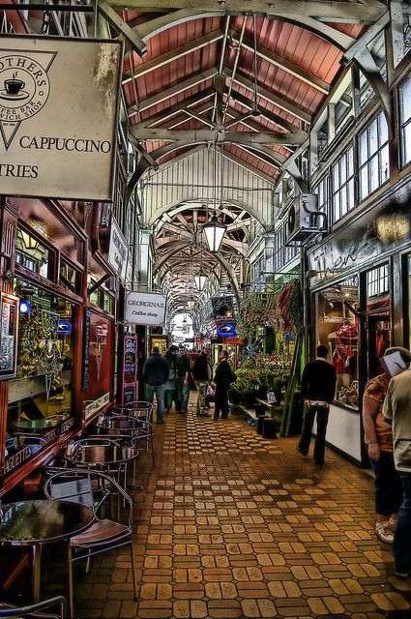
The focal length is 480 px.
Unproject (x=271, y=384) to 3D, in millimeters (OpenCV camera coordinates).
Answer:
(1462, 1666, 10570)

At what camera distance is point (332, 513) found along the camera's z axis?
502 centimetres

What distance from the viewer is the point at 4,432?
10.7 ft

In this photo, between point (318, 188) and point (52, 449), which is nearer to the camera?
point (52, 449)

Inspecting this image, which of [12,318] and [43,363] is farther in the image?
[43,363]

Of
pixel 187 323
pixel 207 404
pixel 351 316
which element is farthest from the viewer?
pixel 187 323

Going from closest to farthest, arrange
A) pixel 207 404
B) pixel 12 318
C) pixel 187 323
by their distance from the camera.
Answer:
pixel 12 318 < pixel 207 404 < pixel 187 323

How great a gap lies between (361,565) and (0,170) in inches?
153

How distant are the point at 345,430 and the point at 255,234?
36.0 ft

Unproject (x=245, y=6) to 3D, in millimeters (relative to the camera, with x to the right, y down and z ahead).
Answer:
(500, -3823, 5996)

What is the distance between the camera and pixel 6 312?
3322 millimetres

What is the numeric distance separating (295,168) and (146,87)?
351 cm

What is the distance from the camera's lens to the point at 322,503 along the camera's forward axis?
17.5 feet

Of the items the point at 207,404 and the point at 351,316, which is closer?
the point at 351,316

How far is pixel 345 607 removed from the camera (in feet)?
10.5

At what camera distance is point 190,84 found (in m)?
9.85

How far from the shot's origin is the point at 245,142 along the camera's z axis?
9.70 m

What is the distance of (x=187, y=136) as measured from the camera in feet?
31.1

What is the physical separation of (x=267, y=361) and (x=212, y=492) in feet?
21.1

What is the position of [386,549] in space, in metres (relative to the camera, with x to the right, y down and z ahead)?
(1.57, 2.09, 4.13)

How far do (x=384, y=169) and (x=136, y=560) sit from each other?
5.69 meters

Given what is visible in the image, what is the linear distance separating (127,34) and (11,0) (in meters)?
2.45

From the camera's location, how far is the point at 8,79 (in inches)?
112
